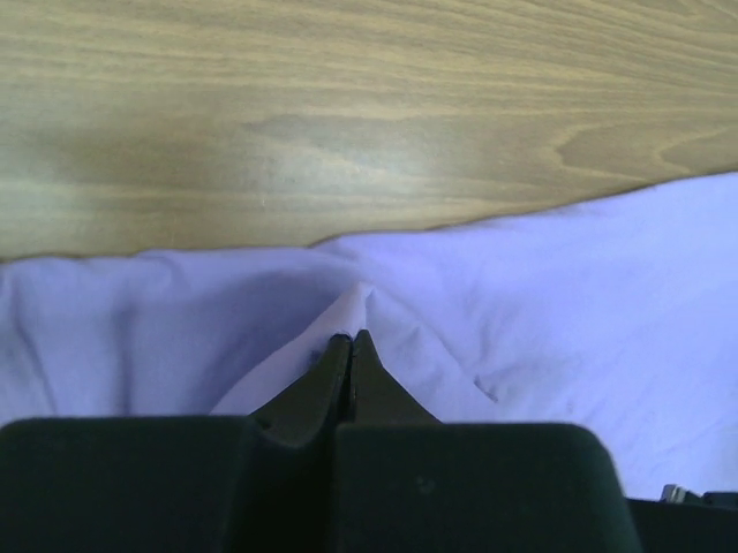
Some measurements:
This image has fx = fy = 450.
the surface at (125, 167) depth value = 17.1 cm.
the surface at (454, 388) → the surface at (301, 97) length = 17.3 cm.
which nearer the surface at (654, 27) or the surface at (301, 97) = The surface at (301, 97).
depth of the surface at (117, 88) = 16.5 cm.
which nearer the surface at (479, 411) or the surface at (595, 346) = The surface at (479, 411).
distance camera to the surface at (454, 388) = 25.8 cm.
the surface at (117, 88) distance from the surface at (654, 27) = 32.6 cm.
